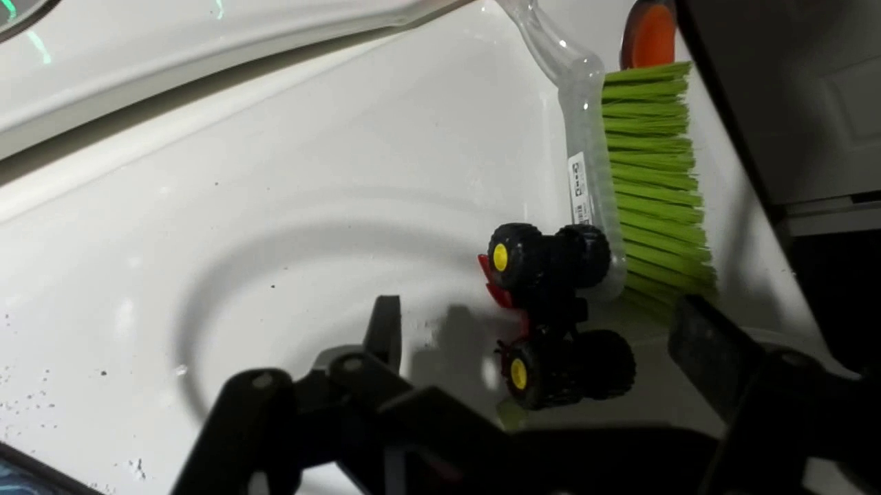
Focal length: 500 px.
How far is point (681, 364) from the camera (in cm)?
15.5
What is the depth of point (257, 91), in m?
0.225
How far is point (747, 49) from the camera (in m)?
1.229
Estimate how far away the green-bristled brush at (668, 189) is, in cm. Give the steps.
True size ≈ 4.2 cm
Endpoints: (615, 196), (698, 186)
Size in the image = sqrt((698 - 615)^2 + (196 - 186)^2) = 84 px
Depth = focal length * true size / size in the image = 500 * 4.2 / 84 = 25.0 cm
